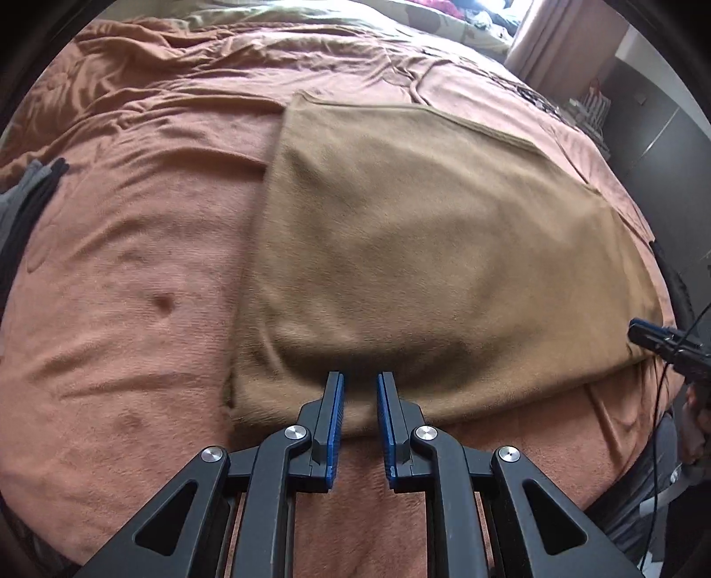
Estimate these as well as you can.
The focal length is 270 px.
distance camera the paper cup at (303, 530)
I don't see any paper cup in this image.

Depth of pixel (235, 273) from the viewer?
0.141m.

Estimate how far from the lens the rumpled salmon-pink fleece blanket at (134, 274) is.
0.127m or so.

